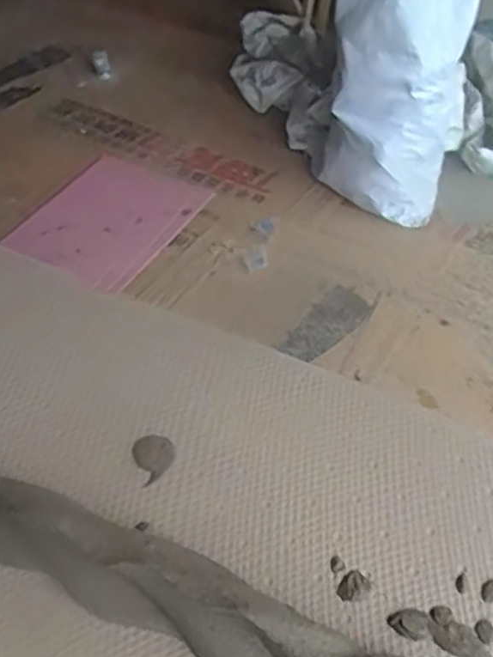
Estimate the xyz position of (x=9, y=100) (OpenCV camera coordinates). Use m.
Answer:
(-0.820, -0.787, 2.483)

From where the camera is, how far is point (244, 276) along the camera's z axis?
1.689m

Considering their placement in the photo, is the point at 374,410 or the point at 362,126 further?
the point at 362,126

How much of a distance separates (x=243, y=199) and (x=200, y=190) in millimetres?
132

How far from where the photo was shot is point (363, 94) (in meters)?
1.667

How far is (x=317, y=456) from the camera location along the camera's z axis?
0.854 m

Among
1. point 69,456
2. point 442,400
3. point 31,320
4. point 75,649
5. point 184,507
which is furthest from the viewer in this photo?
point 442,400

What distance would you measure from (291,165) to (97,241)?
63.7 cm

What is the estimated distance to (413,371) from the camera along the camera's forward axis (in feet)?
4.790

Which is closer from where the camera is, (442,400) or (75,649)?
(75,649)

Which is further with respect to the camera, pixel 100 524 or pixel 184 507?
pixel 184 507

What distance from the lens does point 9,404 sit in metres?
0.972

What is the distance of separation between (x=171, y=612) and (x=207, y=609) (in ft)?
0.153

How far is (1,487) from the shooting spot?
800mm

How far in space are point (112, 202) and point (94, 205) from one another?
5.4cm

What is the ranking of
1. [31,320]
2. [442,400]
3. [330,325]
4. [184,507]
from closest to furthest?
[184,507] → [31,320] → [442,400] → [330,325]

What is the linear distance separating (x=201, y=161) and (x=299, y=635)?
169.1 cm

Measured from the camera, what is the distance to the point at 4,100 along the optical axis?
247.8 cm

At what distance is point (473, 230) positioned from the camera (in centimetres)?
180.6

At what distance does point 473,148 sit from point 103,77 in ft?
4.404

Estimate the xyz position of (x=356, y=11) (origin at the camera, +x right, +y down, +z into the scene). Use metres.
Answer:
(0.262, -0.738, 1.601)

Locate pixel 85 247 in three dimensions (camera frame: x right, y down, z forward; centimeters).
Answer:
(-43.1, -21.2, 185.4)

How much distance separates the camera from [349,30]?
1.632 meters
